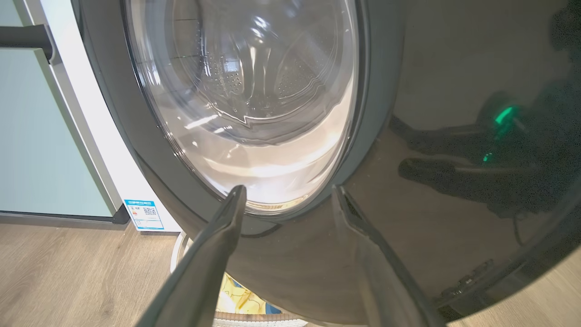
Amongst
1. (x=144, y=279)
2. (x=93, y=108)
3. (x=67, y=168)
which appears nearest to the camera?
(x=93, y=108)

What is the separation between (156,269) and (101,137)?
0.336 m

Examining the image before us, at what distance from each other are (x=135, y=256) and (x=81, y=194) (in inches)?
7.76

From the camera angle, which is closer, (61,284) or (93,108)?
(93,108)

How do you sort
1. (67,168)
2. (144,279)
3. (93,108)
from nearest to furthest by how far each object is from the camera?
(93,108) < (67,168) < (144,279)

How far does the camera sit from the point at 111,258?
544 mm

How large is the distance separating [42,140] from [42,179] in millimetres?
115

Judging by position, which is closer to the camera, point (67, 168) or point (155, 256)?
point (67, 168)

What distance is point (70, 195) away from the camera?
18.88 inches

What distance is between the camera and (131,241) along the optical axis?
1.918 ft

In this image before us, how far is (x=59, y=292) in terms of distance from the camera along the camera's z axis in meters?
0.469

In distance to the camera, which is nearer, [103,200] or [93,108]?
[93,108]

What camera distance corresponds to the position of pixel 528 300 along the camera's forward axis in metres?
0.549

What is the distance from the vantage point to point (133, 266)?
0.533 metres

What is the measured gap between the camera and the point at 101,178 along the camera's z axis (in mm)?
467

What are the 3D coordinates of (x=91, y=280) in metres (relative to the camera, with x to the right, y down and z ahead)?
(-0.462, 0.286, 0.497)

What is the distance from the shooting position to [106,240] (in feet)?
1.912

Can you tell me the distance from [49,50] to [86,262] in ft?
1.625

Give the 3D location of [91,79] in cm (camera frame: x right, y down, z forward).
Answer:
(-31.0, -12.5, 33.7)

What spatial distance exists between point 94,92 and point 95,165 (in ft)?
0.572

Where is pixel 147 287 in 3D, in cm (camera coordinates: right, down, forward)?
(-32.3, 29.4, 49.7)

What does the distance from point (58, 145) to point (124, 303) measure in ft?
1.166

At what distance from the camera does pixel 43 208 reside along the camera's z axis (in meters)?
0.502
